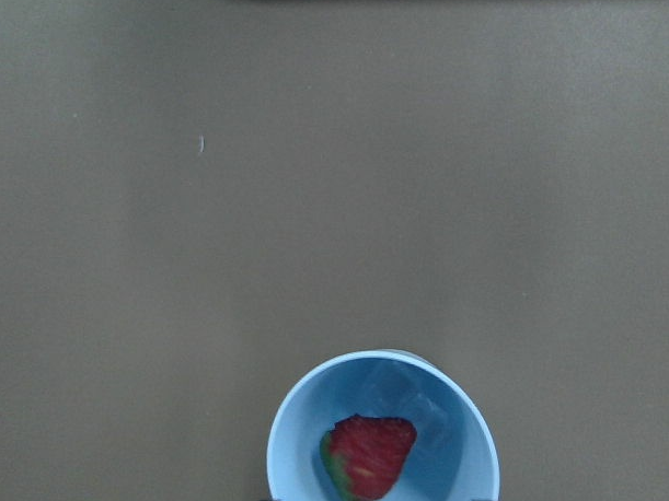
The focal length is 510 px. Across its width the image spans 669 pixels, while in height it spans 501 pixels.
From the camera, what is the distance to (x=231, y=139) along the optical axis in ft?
0.892

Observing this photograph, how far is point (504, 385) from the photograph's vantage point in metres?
0.241

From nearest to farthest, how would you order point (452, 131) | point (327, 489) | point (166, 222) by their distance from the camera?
point (327, 489) → point (452, 131) → point (166, 222)

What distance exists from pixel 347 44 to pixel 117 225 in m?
0.159

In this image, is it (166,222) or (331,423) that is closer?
(331,423)

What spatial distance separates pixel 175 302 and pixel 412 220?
0.133 m

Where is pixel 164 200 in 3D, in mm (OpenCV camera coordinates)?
(-93, -27, 276)

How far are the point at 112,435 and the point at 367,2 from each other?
0.268 m

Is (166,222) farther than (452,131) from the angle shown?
Yes

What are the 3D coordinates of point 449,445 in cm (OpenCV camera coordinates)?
(5.0, 8.6, 22.3)

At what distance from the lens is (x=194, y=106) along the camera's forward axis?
10.89 inches

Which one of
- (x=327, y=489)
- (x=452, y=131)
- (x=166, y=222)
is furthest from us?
(x=166, y=222)

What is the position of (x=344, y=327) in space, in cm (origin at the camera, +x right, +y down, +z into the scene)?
(0.5, 3.9, 25.6)

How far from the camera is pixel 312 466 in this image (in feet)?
0.670

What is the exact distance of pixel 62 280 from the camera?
284 mm

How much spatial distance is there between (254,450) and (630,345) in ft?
0.616

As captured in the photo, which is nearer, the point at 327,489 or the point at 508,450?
the point at 327,489

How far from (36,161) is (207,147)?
0.105 m

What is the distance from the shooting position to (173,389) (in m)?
0.269

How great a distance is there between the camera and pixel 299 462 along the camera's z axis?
0.196m

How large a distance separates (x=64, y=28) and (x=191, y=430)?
0.241 metres

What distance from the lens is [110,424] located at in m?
0.274

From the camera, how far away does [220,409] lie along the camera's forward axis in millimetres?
264
